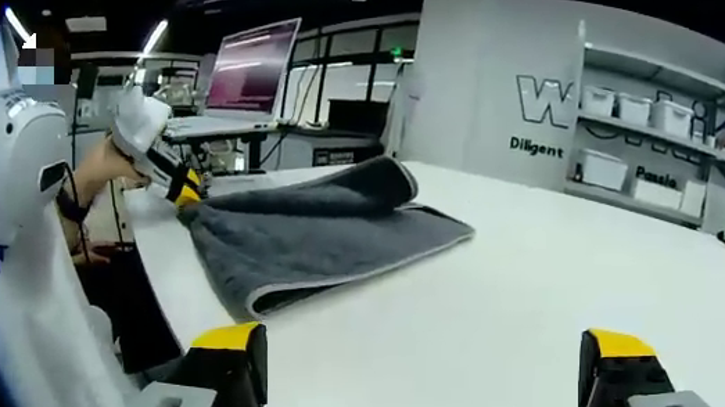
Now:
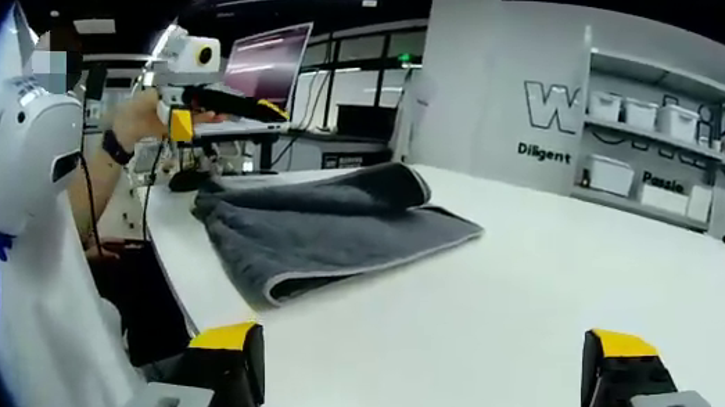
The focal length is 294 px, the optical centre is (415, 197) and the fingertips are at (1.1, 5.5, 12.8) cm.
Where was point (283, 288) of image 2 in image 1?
[266, 301]
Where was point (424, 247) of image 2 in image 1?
[414, 250]
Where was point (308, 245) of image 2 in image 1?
[292, 252]
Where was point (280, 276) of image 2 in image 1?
[262, 288]
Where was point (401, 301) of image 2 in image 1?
[389, 311]
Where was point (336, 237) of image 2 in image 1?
[321, 241]
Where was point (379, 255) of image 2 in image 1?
[366, 262]
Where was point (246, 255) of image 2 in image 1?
[228, 266]
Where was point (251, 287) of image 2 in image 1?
[234, 299]
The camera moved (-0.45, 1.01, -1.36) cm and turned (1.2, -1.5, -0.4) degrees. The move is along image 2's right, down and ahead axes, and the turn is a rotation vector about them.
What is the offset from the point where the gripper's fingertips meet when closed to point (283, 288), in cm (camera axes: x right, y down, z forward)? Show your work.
Match in image 1: (266, 301)
Lens distortion: too large to triangulate
Estimated depth ≈ 22.6 cm
Right of the camera ≈ -11.4 cm
Down from the camera ≈ 7.8 cm
Offset = (right, down, depth) − fingertips = (-11.4, 7.8, 22.6) − (1.1, 5.5, 12.8) = (-12.5, 2.3, 9.8) cm
Is that point where the fingertips would close? no
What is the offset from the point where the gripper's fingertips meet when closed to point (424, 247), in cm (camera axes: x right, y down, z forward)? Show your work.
Match in image 1: (414, 250)
Lens distortion: small
Corrected for the turn = (414, 250) rotated by (-1.2, 1.5, 0.4) degrees = (421, 256)
Parallax in y = 256 − 247 = 9 px, too small to triangulate
Estimated depth ≈ 36.0 cm
Right of the camera = (x − centre x) × depth ÷ focal length = (424 − 415) × 36.0 ÷ 294 = 1.1 cm
Down from the camera = (y − centre y) × depth ÷ focal length = (247 − 197) × 36.0 ÷ 294 = 6.1 cm
Offset = (right, down, depth) − fingertips = (1.1, 6.1, 36.0) − (1.1, 5.5, 12.8) = (0.0, 0.6, 23.2) cm
Is that point where the fingertips would close? no
